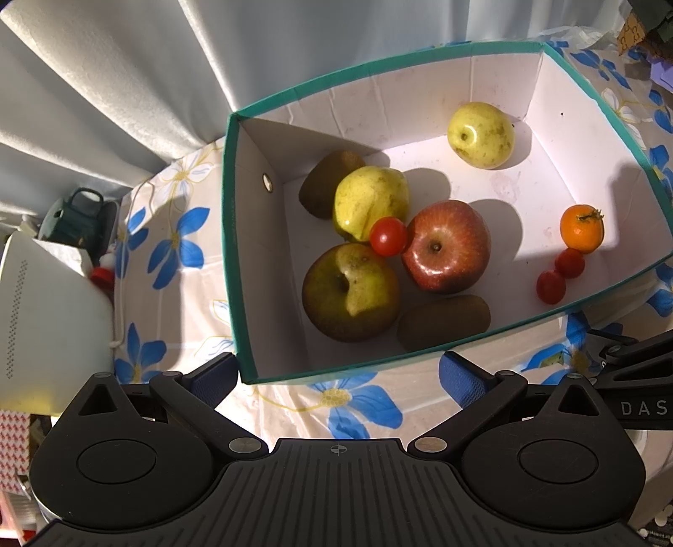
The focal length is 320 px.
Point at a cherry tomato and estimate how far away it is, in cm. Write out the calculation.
Position in the image: (388, 236)
Edges: (379, 218), (397, 254)
Size in the image = √((397 − 379)² + (254 − 218)²) = 40 px
Actual size ≈ 2.7 cm
Depth = focal length × actual size / size in the image = 320 × 2.7 / 40 = 21.6 cm
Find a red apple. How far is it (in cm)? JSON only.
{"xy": [446, 245], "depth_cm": 20.3}
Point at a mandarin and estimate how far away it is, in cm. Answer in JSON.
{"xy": [582, 228], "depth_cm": 19.3}
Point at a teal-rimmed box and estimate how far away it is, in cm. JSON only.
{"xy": [421, 63], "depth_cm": 20.3}
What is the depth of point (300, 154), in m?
0.282
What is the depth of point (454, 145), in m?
0.243
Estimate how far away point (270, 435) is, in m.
0.243
